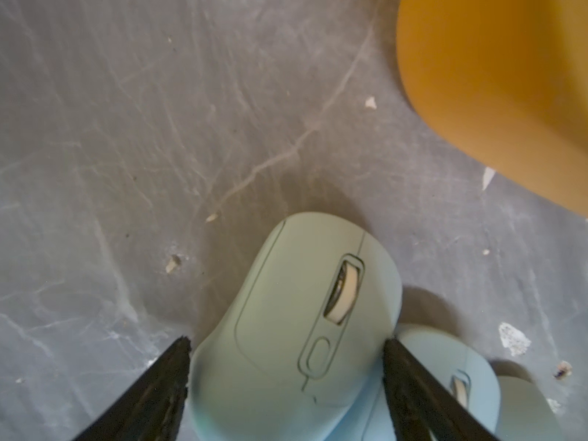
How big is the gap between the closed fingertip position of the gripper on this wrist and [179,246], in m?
0.057

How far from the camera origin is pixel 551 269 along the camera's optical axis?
12.4cm

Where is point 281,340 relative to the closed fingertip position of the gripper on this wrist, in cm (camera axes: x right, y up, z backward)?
(0.1, 1.0, 1.2)

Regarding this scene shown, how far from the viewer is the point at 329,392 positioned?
8.6cm

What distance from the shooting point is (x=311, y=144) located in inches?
3.86

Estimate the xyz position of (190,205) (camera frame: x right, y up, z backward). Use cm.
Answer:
(-4.2, 0.6, -9.8)

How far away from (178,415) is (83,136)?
0.102 meters

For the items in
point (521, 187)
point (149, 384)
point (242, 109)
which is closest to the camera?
point (149, 384)

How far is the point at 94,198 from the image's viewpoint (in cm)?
9.3

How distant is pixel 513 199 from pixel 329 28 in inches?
4.10

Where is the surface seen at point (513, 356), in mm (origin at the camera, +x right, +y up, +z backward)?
(111, -65, -134)

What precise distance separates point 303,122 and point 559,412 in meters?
0.201

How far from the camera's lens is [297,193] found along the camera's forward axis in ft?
0.334

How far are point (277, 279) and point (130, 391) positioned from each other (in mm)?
51

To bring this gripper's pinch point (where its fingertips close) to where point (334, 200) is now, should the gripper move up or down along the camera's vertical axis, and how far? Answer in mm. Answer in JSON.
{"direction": "up", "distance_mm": 56}

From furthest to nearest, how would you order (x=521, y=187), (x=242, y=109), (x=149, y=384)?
(x=521, y=187) → (x=242, y=109) → (x=149, y=384)

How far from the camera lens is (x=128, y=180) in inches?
3.65

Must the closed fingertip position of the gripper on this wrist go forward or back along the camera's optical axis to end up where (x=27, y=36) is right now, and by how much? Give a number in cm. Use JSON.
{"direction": "back", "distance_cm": 1.8}

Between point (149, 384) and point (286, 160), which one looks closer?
point (149, 384)

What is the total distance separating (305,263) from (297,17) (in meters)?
0.083

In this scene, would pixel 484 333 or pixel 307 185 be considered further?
pixel 484 333

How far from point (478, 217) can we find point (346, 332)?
78mm

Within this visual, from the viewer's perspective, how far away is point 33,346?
0.103 m

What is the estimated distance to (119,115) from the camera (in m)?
0.087

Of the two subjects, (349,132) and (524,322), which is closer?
(349,132)

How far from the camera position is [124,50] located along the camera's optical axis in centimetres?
8.3

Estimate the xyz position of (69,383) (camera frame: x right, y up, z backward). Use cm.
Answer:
(-10.3, -7.0, -10.9)
